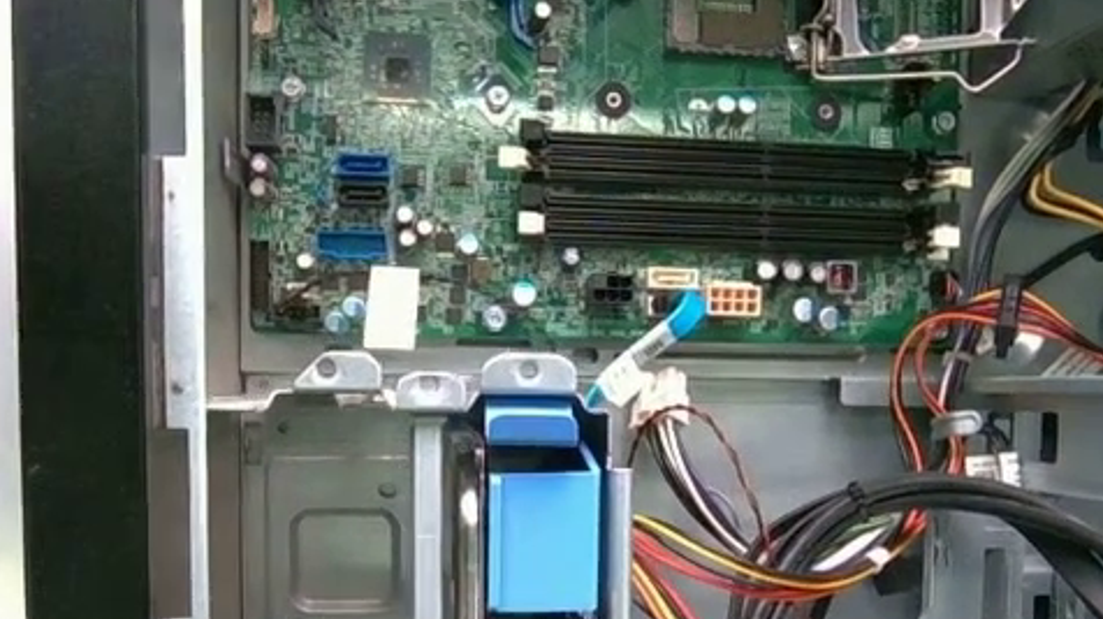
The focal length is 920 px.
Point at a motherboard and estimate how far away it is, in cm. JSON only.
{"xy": [529, 89], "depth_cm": 30.2}
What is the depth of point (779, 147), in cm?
30.9
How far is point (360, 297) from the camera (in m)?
0.297
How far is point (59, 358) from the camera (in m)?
0.141
